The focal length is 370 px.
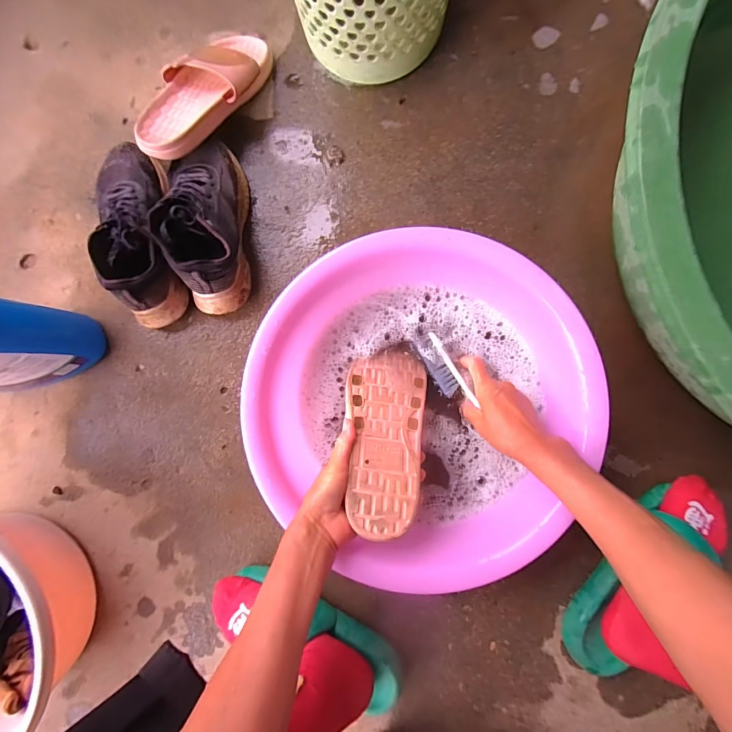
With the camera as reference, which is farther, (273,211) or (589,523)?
(273,211)

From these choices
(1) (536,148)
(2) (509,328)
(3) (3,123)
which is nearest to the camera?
(2) (509,328)

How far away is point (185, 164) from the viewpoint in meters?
0.52

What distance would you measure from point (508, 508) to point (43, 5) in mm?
1039

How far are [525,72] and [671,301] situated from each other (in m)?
0.43

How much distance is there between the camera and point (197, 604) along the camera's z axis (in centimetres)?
52.7

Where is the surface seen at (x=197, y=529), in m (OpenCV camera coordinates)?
(-0.241, 0.235, 0.536)

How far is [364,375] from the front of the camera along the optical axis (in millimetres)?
475

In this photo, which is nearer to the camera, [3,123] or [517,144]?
[517,144]

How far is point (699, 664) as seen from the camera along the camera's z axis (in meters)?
0.24

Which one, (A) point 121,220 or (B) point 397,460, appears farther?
(A) point 121,220

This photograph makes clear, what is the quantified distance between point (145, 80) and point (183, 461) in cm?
58.7

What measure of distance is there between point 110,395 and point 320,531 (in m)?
0.40

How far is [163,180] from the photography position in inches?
21.52

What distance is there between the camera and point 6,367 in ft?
1.46

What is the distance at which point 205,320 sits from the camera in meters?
0.55

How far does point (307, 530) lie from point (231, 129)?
56.8cm

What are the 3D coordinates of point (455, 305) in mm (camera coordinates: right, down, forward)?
(116, -78, 483)

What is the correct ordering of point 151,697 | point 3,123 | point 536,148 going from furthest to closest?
point 3,123 > point 536,148 > point 151,697

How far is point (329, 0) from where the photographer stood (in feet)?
1.43

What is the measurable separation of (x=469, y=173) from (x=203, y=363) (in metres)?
0.47

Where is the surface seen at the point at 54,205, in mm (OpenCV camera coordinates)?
(-478, -247, 575)

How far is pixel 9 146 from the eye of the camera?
1.918ft
